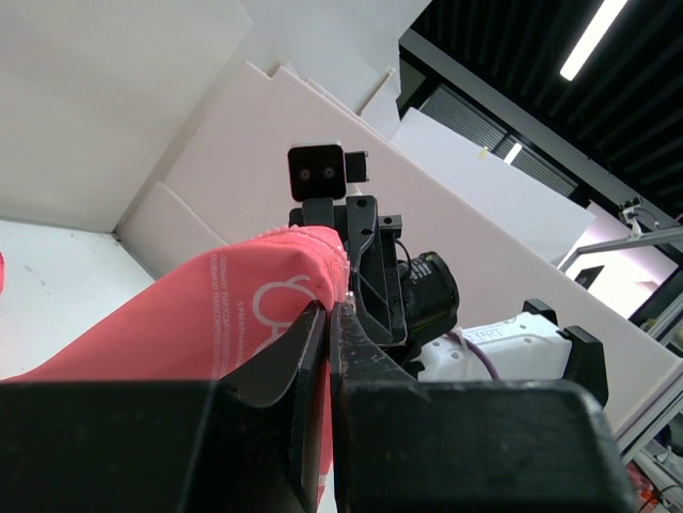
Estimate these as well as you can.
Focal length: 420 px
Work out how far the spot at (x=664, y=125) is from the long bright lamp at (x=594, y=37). Around 3 feet.
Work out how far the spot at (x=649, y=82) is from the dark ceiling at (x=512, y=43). Around 3 feet.
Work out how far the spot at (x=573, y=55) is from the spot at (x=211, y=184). Around 9 feet.
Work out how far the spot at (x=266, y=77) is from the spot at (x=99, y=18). Around 1 foot.
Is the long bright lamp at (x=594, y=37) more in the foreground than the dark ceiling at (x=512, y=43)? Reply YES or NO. YES.
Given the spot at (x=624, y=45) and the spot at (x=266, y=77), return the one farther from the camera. The spot at (x=624, y=45).
